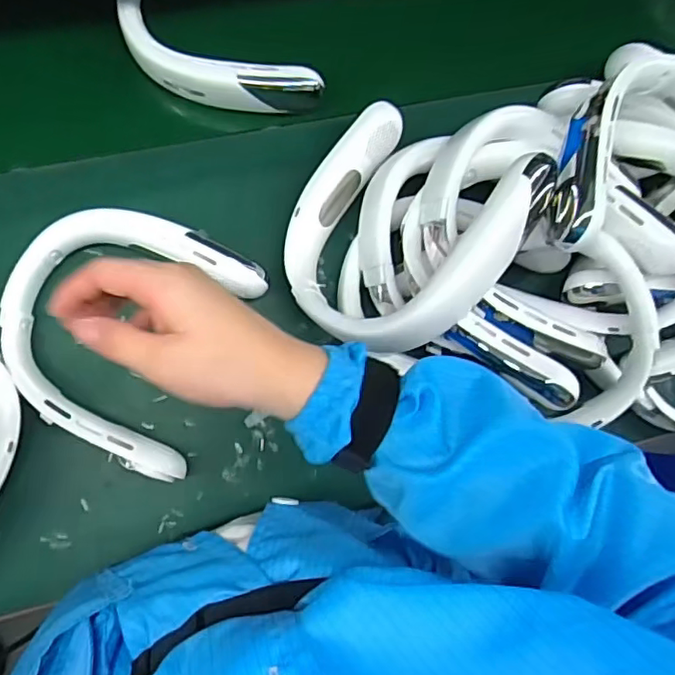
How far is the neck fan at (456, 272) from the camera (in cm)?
51.3
